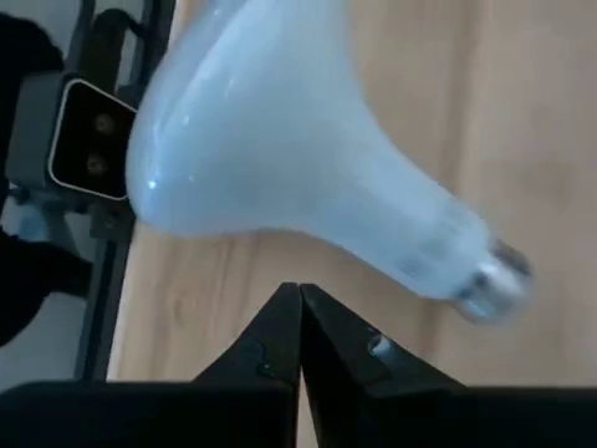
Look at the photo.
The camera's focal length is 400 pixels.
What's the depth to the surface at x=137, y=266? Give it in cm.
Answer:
Approximately 17.6 cm
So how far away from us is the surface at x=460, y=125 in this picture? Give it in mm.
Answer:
Approximately 147 mm
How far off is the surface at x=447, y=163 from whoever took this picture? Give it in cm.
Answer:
Approximately 14.6 cm
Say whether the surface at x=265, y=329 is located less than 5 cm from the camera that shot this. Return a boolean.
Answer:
False
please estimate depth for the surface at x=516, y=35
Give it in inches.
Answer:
Approximately 5.7 in
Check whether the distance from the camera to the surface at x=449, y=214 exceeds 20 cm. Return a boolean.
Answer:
False
